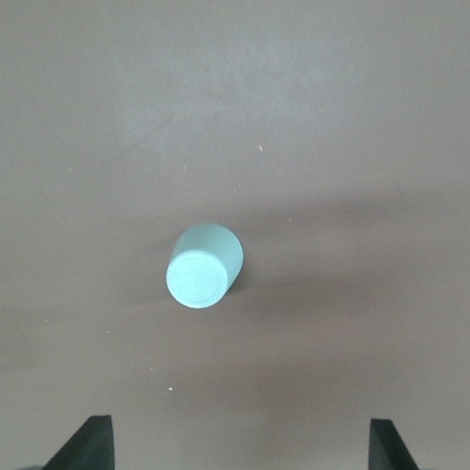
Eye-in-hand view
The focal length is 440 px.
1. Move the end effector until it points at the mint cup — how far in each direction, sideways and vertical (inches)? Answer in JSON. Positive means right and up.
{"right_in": -1.8, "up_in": 1.8}
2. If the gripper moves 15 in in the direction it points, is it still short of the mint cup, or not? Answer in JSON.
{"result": false}
